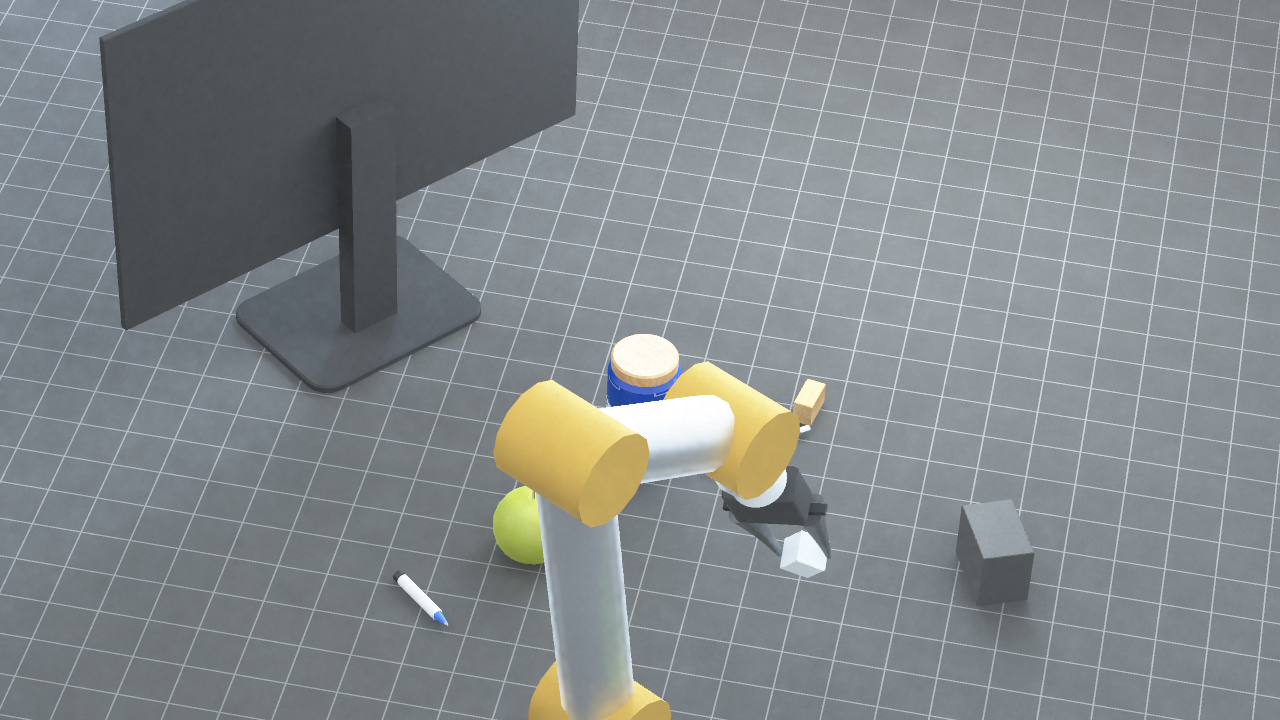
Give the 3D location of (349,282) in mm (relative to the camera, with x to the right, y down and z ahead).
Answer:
(-300, -80, 3732)

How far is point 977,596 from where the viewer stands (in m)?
3.51

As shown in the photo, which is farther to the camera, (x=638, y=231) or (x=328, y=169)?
(x=638, y=231)

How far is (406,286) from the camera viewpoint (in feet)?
12.57

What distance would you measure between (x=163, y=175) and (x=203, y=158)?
1.84 inches

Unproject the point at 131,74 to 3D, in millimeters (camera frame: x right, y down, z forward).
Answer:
(-476, -267, 3385)

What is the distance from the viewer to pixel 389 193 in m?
3.68

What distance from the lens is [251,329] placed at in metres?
3.77

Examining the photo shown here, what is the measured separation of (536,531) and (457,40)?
52.8cm

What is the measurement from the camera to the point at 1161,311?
386.1 cm

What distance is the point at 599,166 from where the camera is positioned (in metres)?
4.01

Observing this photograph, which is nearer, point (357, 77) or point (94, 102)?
point (357, 77)

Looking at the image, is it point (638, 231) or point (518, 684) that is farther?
point (638, 231)

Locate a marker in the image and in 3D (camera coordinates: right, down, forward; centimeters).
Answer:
[419, 596], at (-21.3, 22.8, 348.5)

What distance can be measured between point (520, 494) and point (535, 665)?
0.18 m

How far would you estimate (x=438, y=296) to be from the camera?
382.0 cm

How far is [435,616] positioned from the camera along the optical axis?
3.47 metres

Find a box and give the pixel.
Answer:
(994,552)

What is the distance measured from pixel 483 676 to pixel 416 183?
58.7 cm
